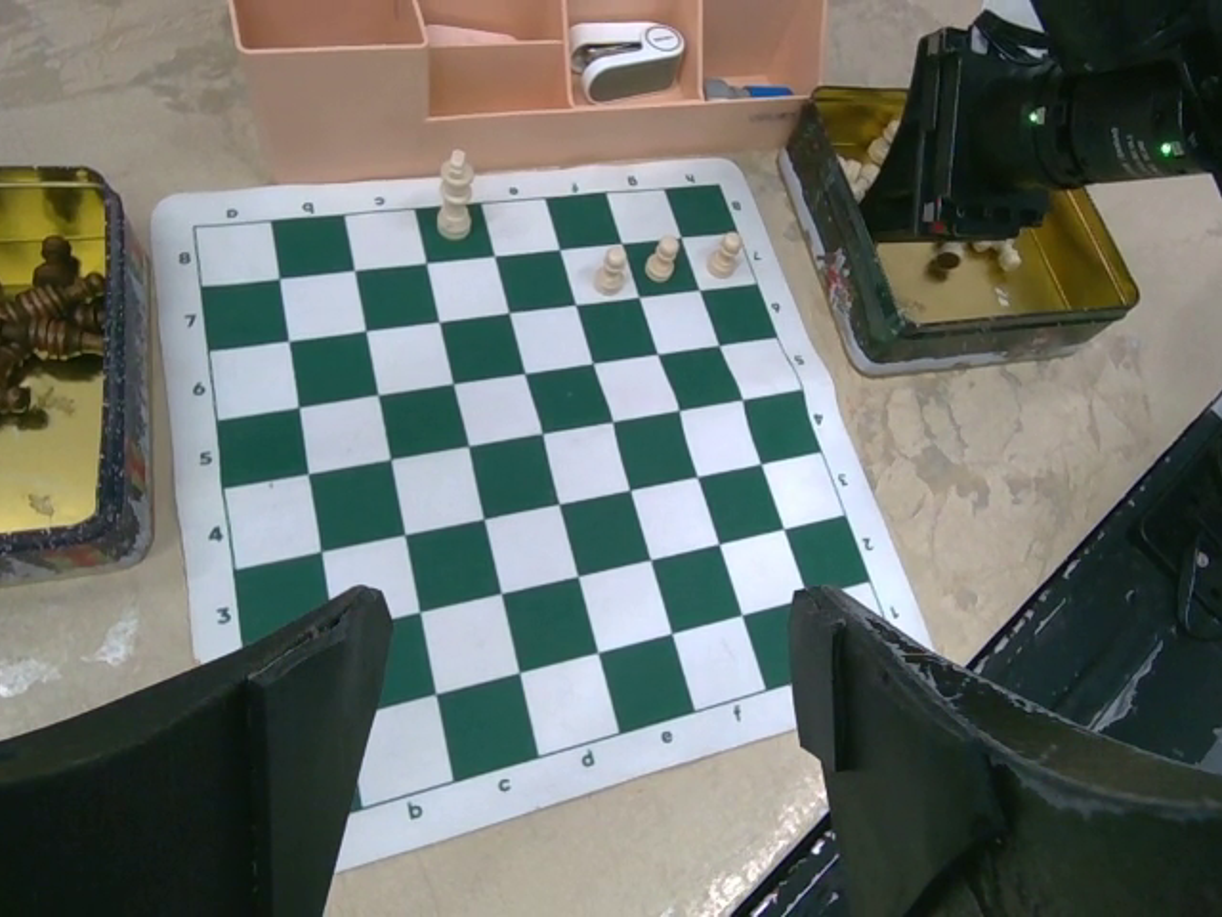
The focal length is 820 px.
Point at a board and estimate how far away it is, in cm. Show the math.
Location: (503, 444)
Opposite edges: (186, 557), (816, 357)
Size in pixels = √((816 - 186)² + (557 - 357)²) = 661 px
Actual size ≈ 33.2 cm
Distance = focal length × actual size / size in pixels = 820 × 33.2 / 661 = 41.2 cm
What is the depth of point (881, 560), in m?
0.429
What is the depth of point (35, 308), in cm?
35.8
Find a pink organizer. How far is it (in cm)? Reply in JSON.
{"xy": [375, 96], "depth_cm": 40.0}
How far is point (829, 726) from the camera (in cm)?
12.7
